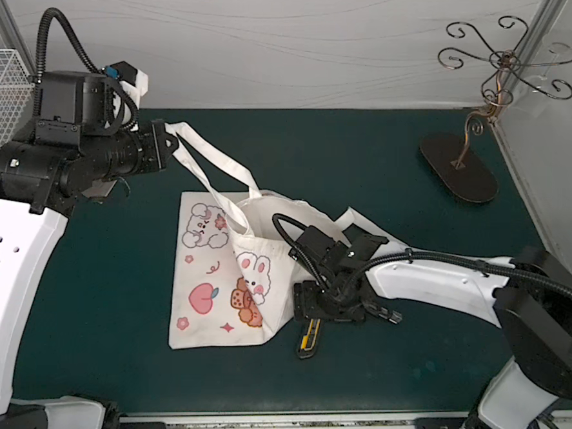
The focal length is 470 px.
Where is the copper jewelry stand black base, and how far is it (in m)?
(443, 155), 1.111 m
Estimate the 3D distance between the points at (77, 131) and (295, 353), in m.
0.57
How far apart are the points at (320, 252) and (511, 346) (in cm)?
28.7
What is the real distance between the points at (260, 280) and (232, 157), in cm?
22.5
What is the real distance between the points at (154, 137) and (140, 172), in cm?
5.4
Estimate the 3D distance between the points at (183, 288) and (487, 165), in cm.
74.9
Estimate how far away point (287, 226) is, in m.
0.82
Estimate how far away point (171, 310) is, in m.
0.90
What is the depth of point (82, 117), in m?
0.51
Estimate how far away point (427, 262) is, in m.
0.57
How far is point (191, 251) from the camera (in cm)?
97.5
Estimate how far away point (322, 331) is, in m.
0.86
